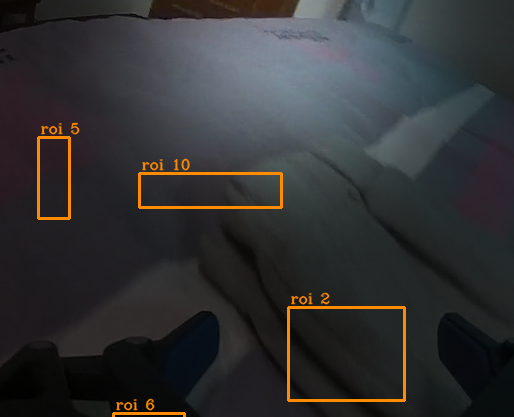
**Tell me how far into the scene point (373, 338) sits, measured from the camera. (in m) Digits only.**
0.174

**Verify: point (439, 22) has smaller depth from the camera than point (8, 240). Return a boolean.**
false

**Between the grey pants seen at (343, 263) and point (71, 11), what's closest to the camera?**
grey pants seen at (343, 263)

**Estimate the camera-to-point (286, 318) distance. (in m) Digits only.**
0.177

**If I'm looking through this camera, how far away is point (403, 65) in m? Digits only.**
0.808

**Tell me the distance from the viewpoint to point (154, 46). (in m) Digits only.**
0.444

